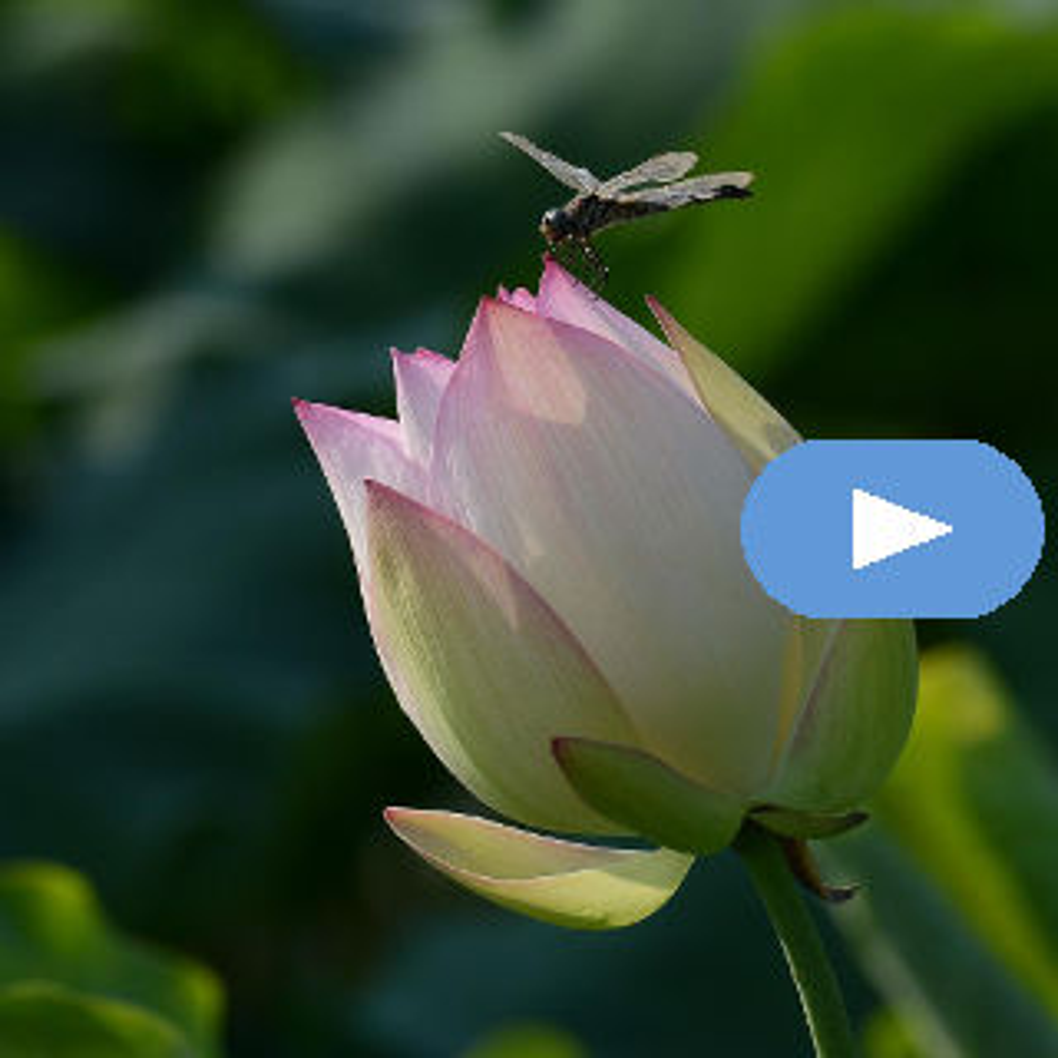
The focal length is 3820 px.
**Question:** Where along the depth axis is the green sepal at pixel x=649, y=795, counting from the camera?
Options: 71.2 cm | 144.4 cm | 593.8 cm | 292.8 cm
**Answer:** 71.2 cm

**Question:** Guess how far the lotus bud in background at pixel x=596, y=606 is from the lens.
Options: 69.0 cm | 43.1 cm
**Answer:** 69.0 cm

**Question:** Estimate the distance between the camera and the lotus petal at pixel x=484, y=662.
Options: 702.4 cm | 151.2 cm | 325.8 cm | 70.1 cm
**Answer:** 70.1 cm

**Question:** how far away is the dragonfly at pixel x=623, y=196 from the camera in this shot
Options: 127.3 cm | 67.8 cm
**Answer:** 67.8 cm

